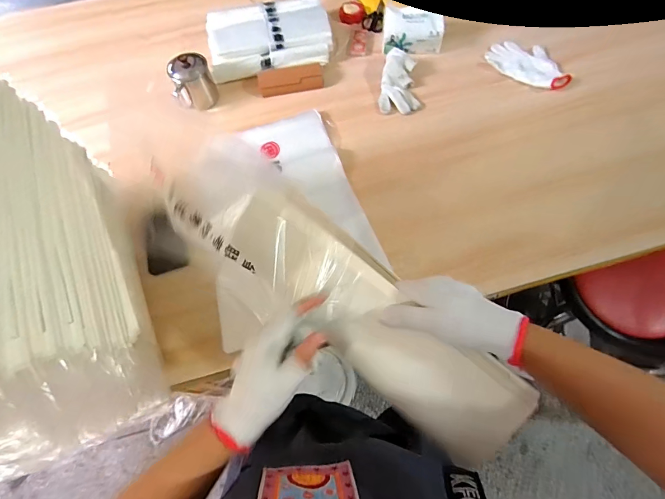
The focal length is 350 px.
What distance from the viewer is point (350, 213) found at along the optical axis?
0.67m

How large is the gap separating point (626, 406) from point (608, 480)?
1190mm

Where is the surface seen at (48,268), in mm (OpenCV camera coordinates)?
(-302, 21, 373)

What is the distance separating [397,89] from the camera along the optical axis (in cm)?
80.1

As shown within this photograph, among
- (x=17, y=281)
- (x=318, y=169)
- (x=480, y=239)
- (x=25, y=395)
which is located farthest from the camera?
(x=318, y=169)

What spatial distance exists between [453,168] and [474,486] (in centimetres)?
59.2

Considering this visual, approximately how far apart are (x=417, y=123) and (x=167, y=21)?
2.569 feet

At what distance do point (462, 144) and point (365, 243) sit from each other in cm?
32.8

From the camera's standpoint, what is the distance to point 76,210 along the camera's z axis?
1.596 feet

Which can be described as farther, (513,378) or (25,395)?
(513,378)

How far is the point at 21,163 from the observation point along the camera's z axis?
1.310 ft

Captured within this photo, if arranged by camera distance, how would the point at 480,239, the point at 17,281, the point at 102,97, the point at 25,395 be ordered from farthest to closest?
the point at 102,97 > the point at 480,239 > the point at 17,281 > the point at 25,395

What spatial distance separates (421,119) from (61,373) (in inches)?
29.94

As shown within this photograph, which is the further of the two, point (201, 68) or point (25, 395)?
point (201, 68)

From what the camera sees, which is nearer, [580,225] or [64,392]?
[64,392]

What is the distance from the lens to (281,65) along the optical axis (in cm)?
84.4

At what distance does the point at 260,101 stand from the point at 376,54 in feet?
1.04

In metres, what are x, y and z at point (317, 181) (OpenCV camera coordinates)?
(-0.031, -0.138, 0.710)

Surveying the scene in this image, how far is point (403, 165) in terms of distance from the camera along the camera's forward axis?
0.74 metres

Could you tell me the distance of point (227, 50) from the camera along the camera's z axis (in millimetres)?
829

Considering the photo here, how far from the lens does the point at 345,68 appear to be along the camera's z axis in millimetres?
859

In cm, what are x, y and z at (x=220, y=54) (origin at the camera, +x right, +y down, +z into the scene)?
(-26.4, -46.2, 82.9)

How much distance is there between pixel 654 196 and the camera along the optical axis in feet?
2.19
